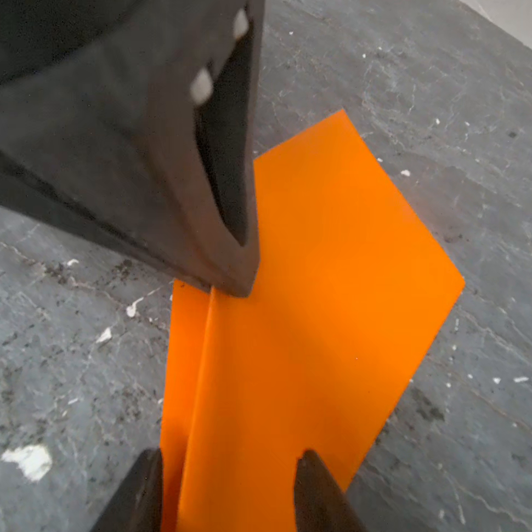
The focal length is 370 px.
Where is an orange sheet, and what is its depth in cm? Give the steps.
Location: (292, 365)
Edges: (173, 302), (383, 425)
Span in the image = √((383 − 173)² + (425 − 302)²) = 243 px
Physical span ≈ 8.5 cm
Depth = focal length × physical span ÷ span in the image = 370 × 8.5 ÷ 243 = 12.9 cm
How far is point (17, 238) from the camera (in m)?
0.138
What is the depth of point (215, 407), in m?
0.114
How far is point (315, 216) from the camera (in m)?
0.169
